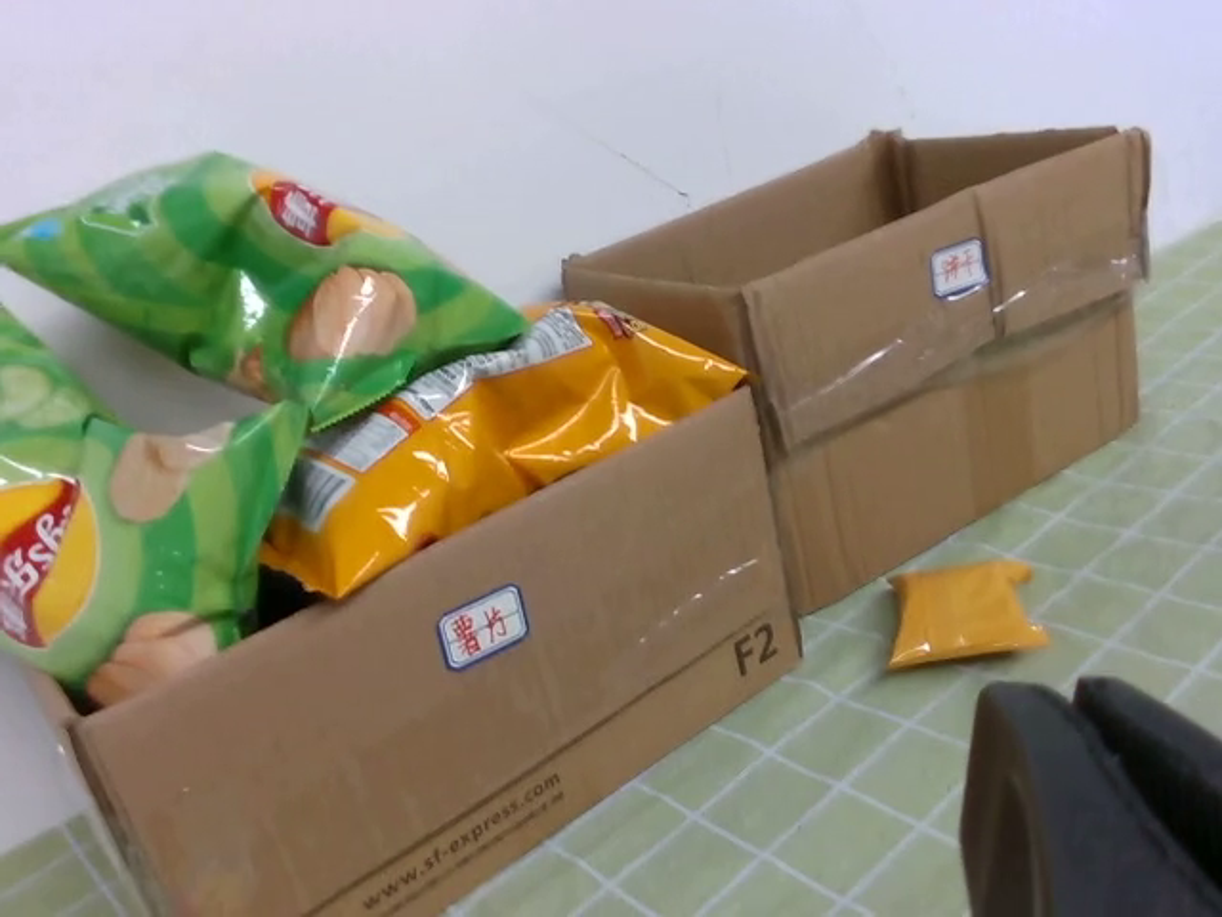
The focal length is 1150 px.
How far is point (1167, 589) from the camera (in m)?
0.58
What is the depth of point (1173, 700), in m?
0.51
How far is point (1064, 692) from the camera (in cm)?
52.8
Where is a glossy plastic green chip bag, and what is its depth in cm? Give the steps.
Pixel: (264, 285)
Edges: (218, 377), (304, 188)
Size in the image = sqrt((304 - 218)^2 + (377 - 188)^2) = 208 px
Actual size: about 8.9 cm
Depth = focal length * actual size / size in the image = 1150 * 8.9 / 208 = 49.2 cm
